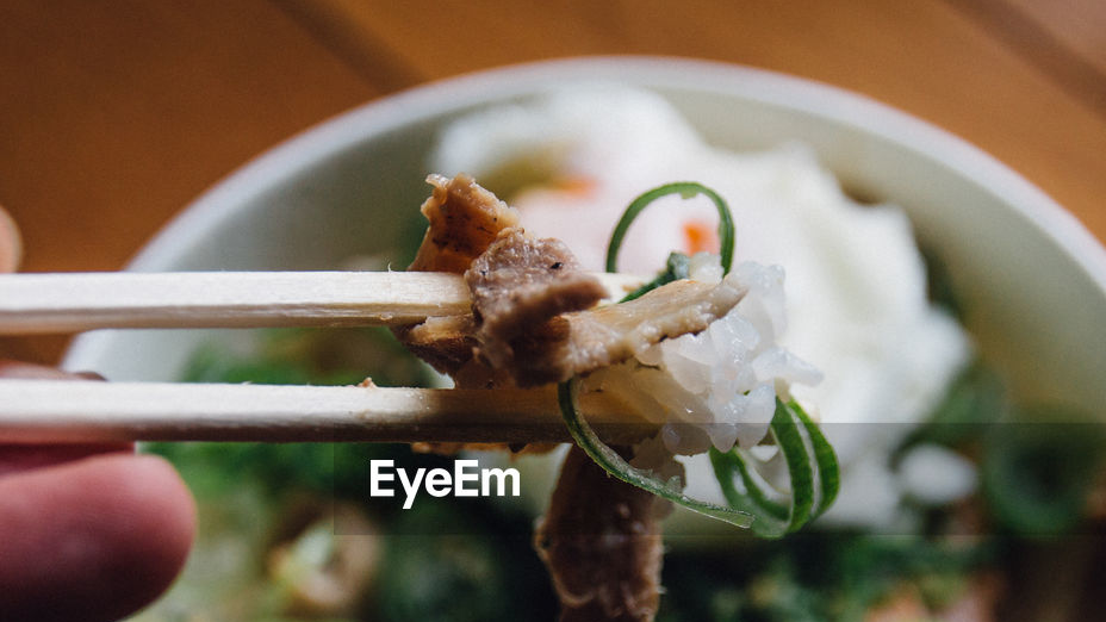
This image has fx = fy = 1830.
I want to know how far the sliced green onion at (627, 470) is from the camera. Answer in inches. Leave out the unit. -> 6.8
How much distance separates the camera from the piece of meat held in chopsticks at (555, 349) in inches? Leave out the unit. -> 6.3
how far away is the surface at (988, 266) from the camera in this shot
Answer in inches. Leave out the unit. -> 10.6
the depth at the surface at (1019, 313) in inches? Leave out the unit. -> 10.7
Depth of the surface at (122, 201) from the viewer in inches? Leave out the unit. -> 12.2
Kindly provide the distance between the piece of meat held in chopsticks at (555, 349) and the surface at (833, 132). Answer in inches. Leave out the unit. -> 4.9
The surface at (833, 132) is how far from the camera in inches? Leave out the unit. -> 10.7
